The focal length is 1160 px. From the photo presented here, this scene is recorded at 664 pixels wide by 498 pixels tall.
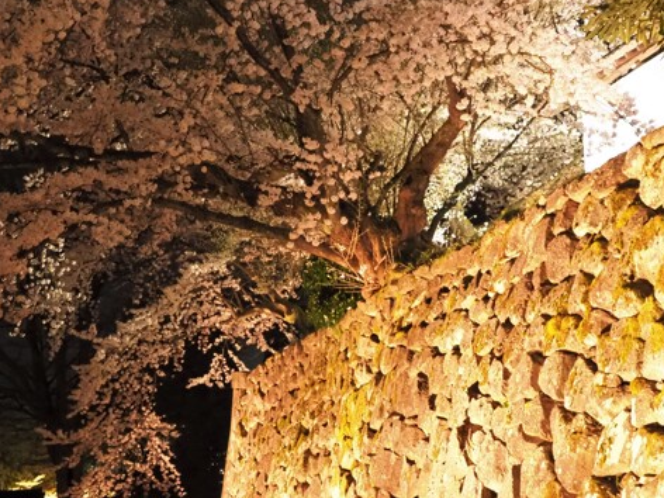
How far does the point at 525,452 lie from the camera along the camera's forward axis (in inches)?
302

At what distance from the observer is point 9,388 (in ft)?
110

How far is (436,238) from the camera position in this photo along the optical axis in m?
17.7

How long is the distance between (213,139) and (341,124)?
157 cm

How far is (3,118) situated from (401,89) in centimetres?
445

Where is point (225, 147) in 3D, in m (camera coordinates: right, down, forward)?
(-1.23, -1.18, 13.40)

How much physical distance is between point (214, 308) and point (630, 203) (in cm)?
1218

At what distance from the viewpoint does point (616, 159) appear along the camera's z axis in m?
7.29

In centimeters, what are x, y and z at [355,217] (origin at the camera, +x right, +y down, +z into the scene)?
(25, -35, 1290)

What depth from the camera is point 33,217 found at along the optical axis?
41.6 feet

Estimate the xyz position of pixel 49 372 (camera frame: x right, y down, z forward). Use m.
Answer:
(-8.26, 3.59, 34.05)

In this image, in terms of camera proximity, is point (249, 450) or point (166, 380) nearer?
point (249, 450)

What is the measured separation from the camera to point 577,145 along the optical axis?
18.6 meters

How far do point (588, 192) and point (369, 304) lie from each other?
192 inches

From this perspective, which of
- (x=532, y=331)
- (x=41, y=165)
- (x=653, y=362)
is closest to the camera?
(x=653, y=362)

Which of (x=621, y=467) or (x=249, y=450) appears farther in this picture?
(x=249, y=450)

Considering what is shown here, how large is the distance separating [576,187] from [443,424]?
251cm

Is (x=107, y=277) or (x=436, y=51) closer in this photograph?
(x=436, y=51)

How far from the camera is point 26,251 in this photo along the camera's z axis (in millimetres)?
13290

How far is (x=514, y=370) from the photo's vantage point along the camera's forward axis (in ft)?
26.1

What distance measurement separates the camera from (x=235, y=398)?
18.8 m

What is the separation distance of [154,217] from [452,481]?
5.99 m

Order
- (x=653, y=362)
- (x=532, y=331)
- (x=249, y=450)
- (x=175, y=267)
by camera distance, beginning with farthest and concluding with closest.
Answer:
1. (x=175, y=267)
2. (x=249, y=450)
3. (x=532, y=331)
4. (x=653, y=362)
